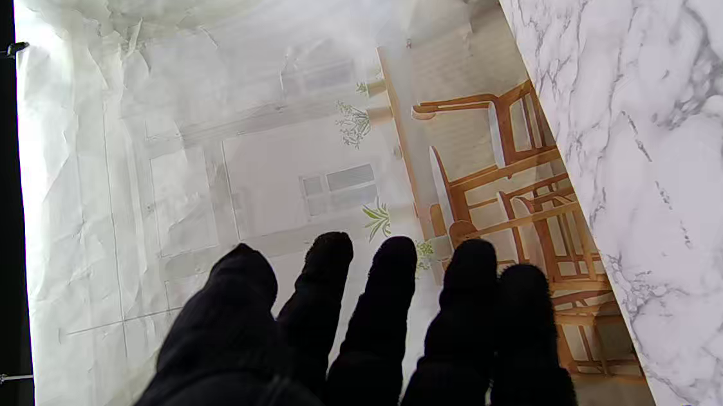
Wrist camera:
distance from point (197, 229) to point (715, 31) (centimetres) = 73.3
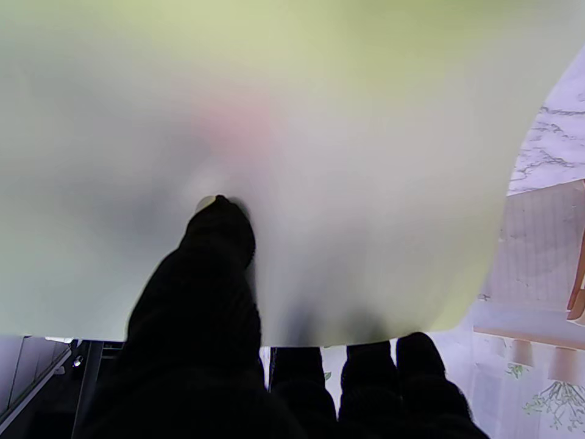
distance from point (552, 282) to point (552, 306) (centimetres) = 3.6
